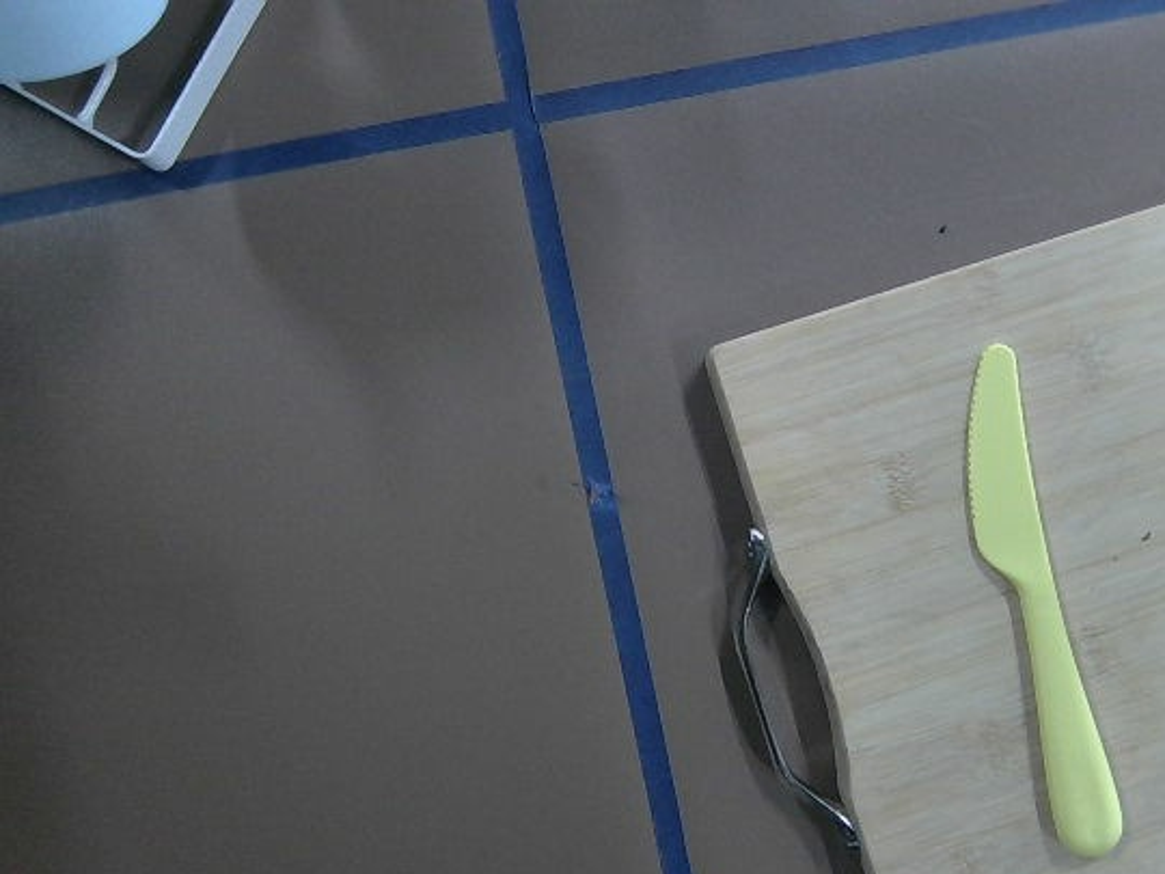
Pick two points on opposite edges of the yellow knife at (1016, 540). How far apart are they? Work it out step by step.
True size: about 16.9 cm
Edges: (977, 370), (1090, 856)
Size in the image = sqrt((1090 - 977)^2 + (856 - 370)^2) = 499 px
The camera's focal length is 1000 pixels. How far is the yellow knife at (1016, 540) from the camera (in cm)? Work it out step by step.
Distance = focal length * true size / size in the image = 1000 * 16.9 / 499 = 33.9 cm
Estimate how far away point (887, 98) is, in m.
0.356
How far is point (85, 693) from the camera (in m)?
0.339
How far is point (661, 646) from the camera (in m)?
0.350
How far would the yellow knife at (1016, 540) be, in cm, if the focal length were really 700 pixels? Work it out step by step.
Distance = focal length * true size / size in the image = 700 * 16.9 / 499 = 23.7 cm
